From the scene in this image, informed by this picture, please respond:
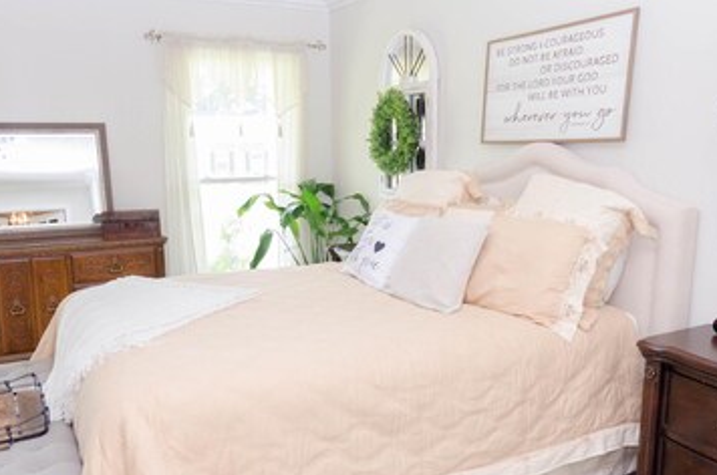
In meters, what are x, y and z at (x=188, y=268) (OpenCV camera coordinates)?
(-1.26, 0.24, 4.76)

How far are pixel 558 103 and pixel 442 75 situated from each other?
0.95m

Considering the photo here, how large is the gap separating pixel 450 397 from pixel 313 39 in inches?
145

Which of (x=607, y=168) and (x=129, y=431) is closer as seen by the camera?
(x=129, y=431)

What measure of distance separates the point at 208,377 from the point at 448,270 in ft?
3.83

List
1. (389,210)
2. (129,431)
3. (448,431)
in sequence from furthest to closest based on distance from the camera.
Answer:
(389,210) → (448,431) → (129,431)

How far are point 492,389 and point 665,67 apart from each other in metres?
1.50

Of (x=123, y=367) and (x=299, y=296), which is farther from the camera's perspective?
(x=299, y=296)

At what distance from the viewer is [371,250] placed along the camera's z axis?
3.18 meters

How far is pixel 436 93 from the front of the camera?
12.9ft

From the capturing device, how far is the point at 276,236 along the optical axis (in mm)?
5181

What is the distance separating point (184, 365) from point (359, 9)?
3.49 metres

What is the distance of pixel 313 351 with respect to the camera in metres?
2.09

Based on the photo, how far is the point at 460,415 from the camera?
217 centimetres

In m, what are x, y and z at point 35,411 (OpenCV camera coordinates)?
(-1.09, 0.59, 2.14)

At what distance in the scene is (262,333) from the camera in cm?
228

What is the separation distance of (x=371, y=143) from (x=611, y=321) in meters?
2.19

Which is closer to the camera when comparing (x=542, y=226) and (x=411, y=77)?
(x=542, y=226)

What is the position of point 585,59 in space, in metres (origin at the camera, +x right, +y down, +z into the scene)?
(1.02, -0.80, 2.98)

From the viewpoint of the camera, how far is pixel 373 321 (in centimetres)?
243

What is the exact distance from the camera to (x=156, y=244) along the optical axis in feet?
14.0

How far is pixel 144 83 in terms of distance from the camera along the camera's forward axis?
4.59 m

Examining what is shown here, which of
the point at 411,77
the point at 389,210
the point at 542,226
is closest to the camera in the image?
the point at 542,226
